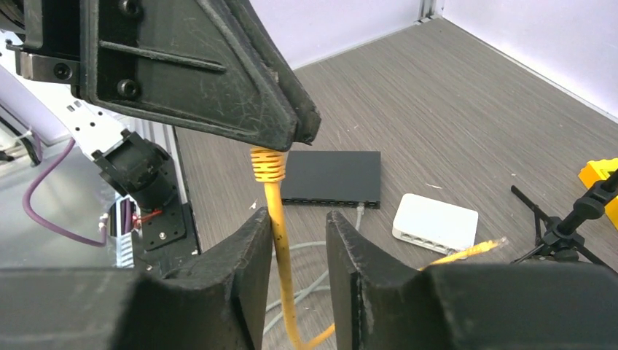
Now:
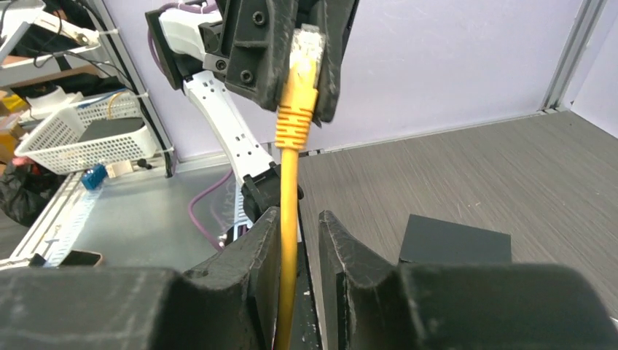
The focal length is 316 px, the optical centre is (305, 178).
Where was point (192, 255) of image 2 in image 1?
[73, 244]
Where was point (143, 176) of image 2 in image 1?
[5, 170]
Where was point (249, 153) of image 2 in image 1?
[92, 124]
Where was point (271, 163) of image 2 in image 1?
[124, 132]
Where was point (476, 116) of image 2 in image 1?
[359, 36]
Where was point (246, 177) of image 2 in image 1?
[96, 154]
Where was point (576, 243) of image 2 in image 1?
[438, 146]
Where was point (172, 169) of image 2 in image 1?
[38, 155]
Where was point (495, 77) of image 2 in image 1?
out of view
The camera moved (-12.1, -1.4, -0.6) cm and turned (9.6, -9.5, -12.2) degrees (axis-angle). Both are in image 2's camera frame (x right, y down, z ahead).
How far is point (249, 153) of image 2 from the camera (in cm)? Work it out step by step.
Same point in image 1: (92, 124)
Lens distortion: small
Without the rotation = (92, 124) rotated by (-9.6, 9.5, 12.2) degrees = (173, 146)
Disparity in x = 173 - 249 = -76 px
Pixels from centre = 173 - 305 = -132 px
Depth = (focal length * move right - pixels from centre * move ahead) / disparity = (316 * (-12.1) - (-132) * (-0.6)) / (-76) = (-3823.6 - 79.2) / (-76) = -3902.8 / (-76) = 51.4 cm
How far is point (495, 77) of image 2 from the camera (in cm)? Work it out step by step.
Same point in image 1: out of view, so can't triangulate
Estimated depth ≈ 79.0 cm
